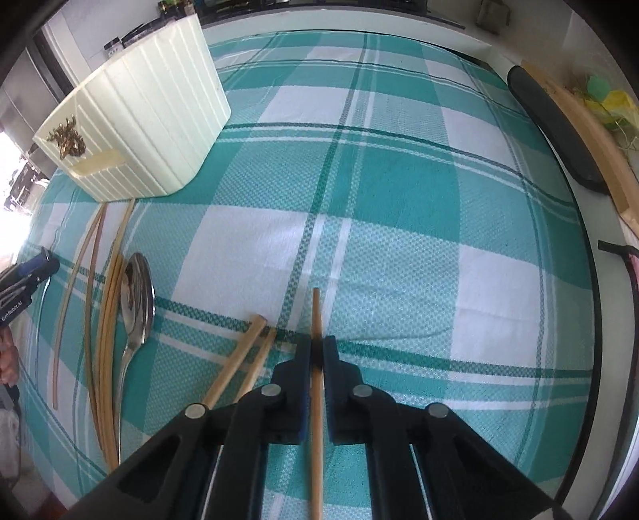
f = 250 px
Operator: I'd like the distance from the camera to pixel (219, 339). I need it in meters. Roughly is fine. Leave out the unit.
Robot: 0.13
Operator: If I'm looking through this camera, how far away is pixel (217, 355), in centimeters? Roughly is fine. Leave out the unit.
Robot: 13
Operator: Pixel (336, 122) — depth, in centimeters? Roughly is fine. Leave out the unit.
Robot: 19
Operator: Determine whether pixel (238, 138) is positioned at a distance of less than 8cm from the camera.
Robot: No
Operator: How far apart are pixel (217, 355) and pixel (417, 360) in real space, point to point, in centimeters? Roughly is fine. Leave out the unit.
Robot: 11
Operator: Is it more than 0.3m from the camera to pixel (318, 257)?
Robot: No
